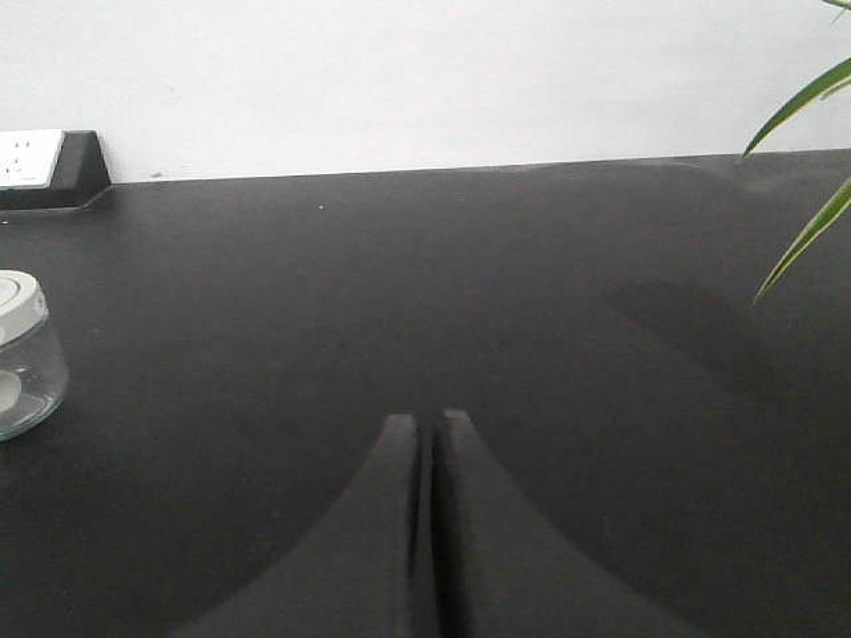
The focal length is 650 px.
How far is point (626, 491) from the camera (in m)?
0.337
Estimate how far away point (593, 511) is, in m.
0.326
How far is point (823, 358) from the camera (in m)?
0.439
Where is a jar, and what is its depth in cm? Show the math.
Location: (33, 372)
Edges: (33, 278), (33, 425)
Apparent span = 425 - 278 = 147 px
Actual span ≈ 8.7 cm
Depth = focal length × actual span / apparent span = 650 × 8.7 / 147 = 38.5 cm
